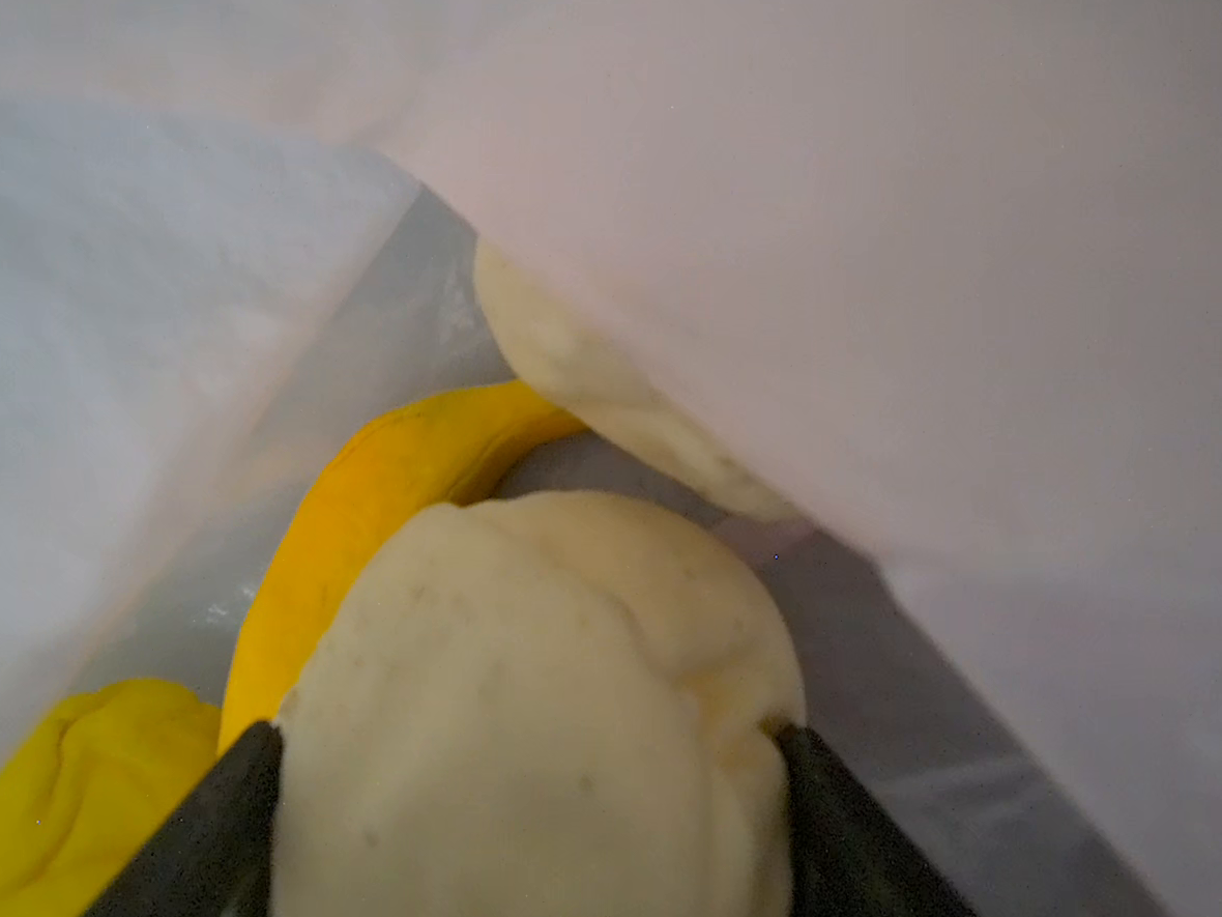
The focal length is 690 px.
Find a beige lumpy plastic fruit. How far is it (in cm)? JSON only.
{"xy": [543, 699], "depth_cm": 7.3}
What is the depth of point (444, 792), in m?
0.072
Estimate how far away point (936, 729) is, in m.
0.099
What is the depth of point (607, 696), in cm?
7.4
